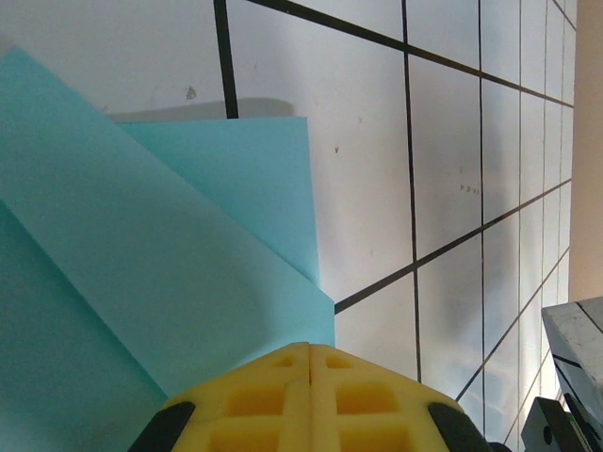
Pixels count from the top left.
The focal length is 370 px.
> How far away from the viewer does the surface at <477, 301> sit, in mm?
Depth: 251 mm.
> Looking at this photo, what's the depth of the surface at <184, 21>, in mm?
88 mm or so.
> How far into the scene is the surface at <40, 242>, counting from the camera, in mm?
Estimated at 67 mm.
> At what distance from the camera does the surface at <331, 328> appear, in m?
Depth: 0.125 m.
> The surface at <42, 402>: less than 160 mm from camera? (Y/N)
Y
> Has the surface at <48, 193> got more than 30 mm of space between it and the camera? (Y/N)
Y
